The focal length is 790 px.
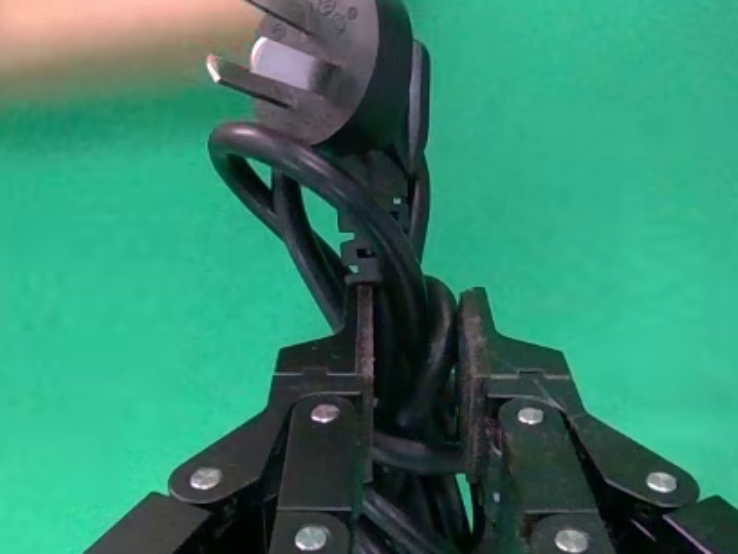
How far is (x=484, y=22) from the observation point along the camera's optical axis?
11.73 inches

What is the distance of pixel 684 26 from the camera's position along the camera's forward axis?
286 mm

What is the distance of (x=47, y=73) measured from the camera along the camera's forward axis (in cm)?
30.2

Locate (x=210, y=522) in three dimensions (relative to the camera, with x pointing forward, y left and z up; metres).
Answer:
(0.104, 0.021, -0.033)

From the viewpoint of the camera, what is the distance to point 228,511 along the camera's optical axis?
107 millimetres

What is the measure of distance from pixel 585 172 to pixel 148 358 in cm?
18.4

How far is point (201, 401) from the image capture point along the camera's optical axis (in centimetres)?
30.9

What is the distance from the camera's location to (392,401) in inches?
6.29

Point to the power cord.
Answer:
(370,255)

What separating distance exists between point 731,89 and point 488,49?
0.290 feet

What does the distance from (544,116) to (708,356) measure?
0.348 feet

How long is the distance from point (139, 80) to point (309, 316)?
0.375 ft

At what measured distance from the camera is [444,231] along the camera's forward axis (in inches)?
11.74

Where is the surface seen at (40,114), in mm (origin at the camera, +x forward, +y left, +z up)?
(326, 135, 67)

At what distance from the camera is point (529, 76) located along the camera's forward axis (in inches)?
11.60
